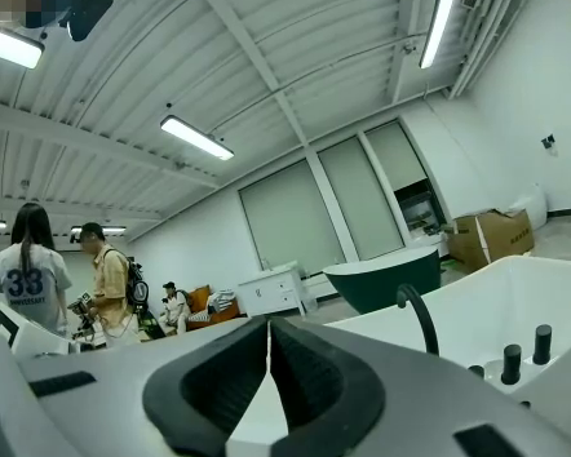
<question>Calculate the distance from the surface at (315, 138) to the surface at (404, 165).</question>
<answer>around 1.67 metres</answer>
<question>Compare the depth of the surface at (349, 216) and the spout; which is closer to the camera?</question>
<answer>the spout</answer>
